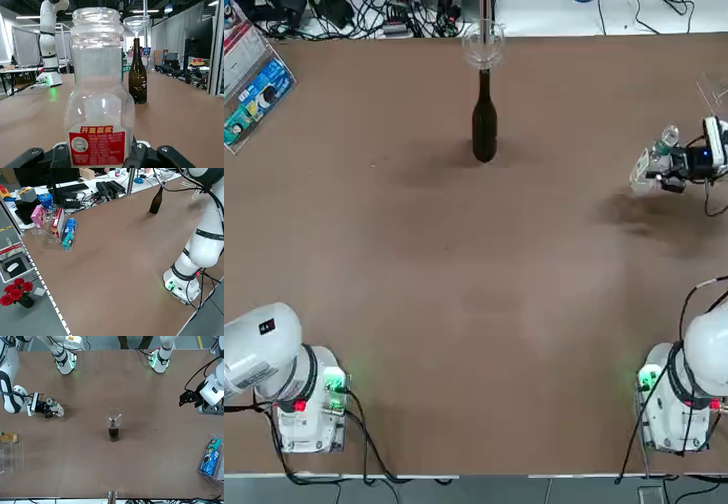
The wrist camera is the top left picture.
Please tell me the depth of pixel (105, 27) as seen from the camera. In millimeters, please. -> Approximately 102mm
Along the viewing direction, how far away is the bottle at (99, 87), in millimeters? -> Approximately 106mm
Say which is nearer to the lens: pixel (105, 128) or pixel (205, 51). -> Pixel (105, 128)
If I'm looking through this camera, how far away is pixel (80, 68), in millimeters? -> Approximately 106mm
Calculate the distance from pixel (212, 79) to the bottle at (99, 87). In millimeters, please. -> Approximately 733mm
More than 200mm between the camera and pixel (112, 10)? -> Nope
